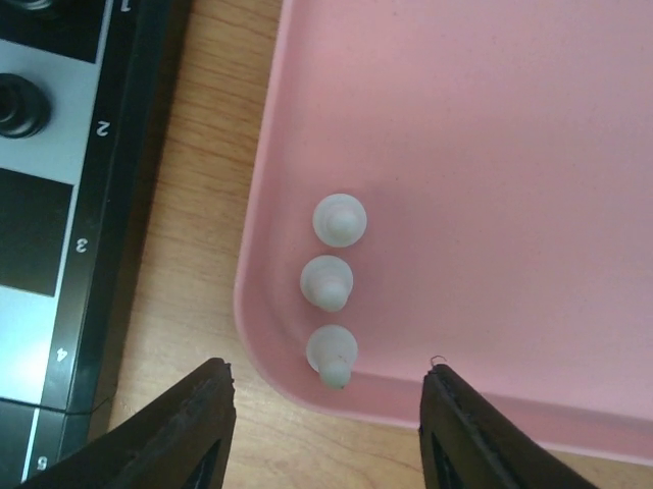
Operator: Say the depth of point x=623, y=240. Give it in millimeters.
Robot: 126 millimeters
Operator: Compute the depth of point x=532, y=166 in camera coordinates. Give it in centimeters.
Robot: 12.2 centimeters
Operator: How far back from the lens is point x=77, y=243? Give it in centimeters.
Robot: 10.7 centimeters
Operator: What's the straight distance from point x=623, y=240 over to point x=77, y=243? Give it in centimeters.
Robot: 16.3 centimeters
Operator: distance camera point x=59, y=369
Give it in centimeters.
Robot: 11.1 centimeters
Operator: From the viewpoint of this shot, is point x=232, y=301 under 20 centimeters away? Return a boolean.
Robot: true
